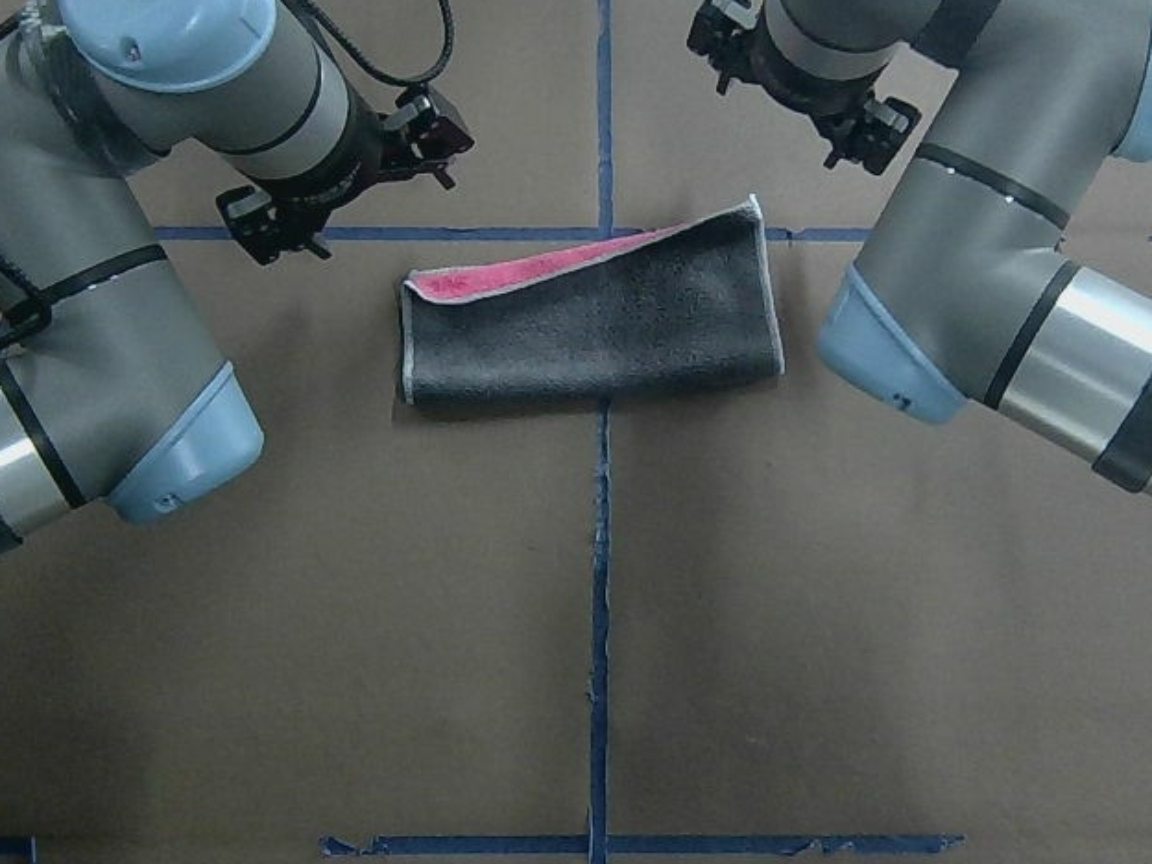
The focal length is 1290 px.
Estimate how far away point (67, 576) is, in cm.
81.3
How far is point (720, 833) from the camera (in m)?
0.759
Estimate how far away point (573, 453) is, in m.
0.839
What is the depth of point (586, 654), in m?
0.792
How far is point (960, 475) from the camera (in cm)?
83.6
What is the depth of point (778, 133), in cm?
92.8
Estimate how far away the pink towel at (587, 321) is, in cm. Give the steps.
Physical size: about 10.8 cm
Endpoints: (577, 243), (597, 399)
Size in the image = sqrt((597 - 577)^2 + (399 - 243)^2) = 157 px
Distance = focal length * physical size / size in the image = 1290 * 10.8 / 157 = 88.7 cm
